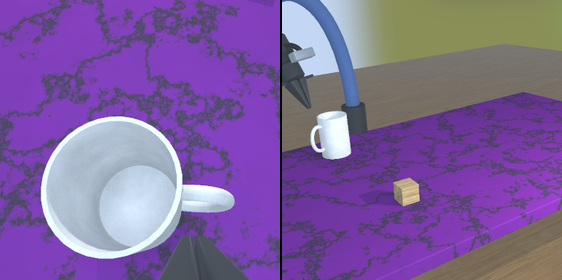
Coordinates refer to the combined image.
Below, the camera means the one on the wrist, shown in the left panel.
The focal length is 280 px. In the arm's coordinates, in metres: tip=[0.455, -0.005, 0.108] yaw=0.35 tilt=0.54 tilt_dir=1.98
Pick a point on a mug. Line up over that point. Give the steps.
Mug: pixel (119, 189)
Going straight down, the gripper lands at: (187, 241)
Offset right in the image ≈ -0.063 m
Offset up in the image ≈ 0.046 m
Image right, in the arm's axes = (cos(yaw), sin(yaw)) = (cos(0.35), sin(0.35)) = (0.939, 0.343)
Image up, in the arm's axes = (-sin(yaw), cos(yaw)) = (-0.343, 0.939)
Move = offset right * image right + offset up * image up = -0.063 * (0.939, 0.343) + 0.046 * (-0.343, 0.939) = (-0.075, 0.022) m
Goal = tip + move = (0.455, -0.005) + (-0.075, 0.022) = (0.380, 0.017) m
Length of the move = sqrt((-0.075)^2 + 0.022^2) = 0.078 m
Lined up before the move (within 0.02 m)? 0.078 >= 0.02, so no
